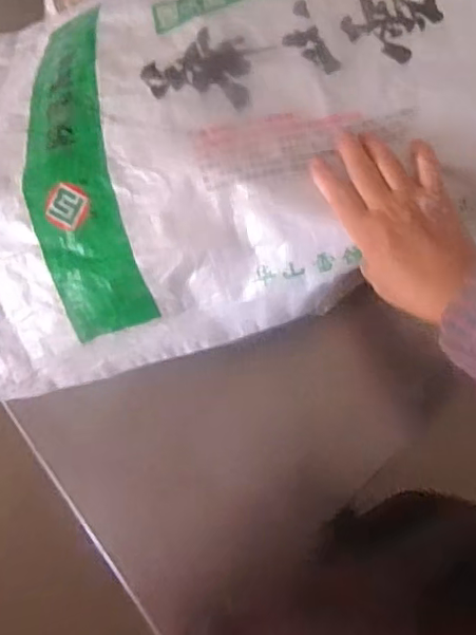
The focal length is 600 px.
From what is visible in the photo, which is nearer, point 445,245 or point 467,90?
point 445,245

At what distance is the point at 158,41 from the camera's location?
0.532 meters

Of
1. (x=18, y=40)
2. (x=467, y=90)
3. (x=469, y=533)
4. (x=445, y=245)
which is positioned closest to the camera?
(x=445, y=245)

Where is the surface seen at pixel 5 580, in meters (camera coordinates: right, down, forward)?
(-0.514, 0.564, 1.565)

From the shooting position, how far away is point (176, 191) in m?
0.499

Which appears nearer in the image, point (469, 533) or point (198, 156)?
point (198, 156)

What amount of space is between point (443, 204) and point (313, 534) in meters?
0.322

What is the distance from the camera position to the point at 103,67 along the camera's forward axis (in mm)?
544

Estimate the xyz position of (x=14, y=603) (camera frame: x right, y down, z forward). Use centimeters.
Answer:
(-49.0, 61.1, 156.2)

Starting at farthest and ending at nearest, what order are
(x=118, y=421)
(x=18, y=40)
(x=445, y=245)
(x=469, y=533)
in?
(x=18, y=40) → (x=118, y=421) → (x=469, y=533) → (x=445, y=245)

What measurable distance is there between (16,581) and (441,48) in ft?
4.970

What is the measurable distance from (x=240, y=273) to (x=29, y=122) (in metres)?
0.255

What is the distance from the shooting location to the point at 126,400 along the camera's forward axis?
0.619 meters

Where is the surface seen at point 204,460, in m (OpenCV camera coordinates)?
(-0.028, 0.127, 0.615)

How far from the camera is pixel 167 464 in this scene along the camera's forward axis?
61.3cm

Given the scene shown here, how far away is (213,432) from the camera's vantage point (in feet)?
2.035

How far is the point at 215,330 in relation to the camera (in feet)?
1.828

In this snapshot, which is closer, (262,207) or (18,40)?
(262,207)

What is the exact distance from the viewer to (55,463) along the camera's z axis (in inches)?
23.66

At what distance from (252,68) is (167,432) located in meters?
0.355

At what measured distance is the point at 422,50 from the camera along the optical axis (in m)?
0.487

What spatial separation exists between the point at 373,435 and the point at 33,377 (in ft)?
1.115

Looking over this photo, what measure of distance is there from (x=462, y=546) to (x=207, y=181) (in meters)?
0.370
